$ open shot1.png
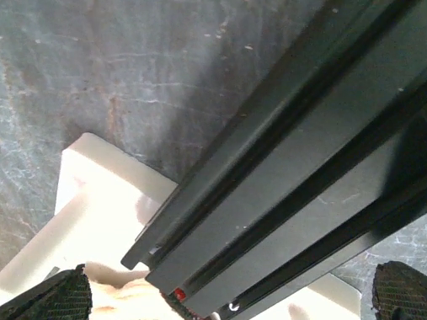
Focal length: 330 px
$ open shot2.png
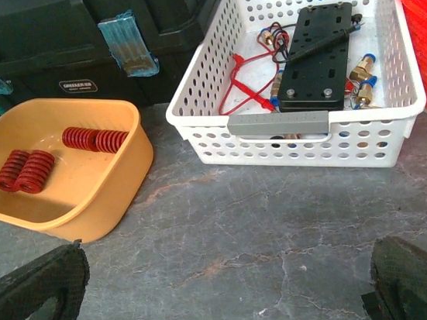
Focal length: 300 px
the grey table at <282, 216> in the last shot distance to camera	27.1cm
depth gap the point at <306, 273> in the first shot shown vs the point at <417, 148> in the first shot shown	3.2cm
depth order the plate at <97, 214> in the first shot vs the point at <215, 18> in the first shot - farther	the plate at <97, 214> in the first shot
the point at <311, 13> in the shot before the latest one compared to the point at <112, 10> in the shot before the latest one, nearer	the point at <311, 13> in the shot before the latest one
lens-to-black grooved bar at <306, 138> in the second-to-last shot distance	8.6cm
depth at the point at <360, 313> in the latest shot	21.0cm
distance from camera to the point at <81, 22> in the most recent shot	32.1cm
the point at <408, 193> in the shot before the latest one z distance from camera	8.9cm
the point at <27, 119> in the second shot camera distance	42.0cm
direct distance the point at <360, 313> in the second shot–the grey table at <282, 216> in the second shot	9.4cm
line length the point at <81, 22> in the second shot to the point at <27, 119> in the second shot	17.8cm
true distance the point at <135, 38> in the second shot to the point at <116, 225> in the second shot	20.0cm
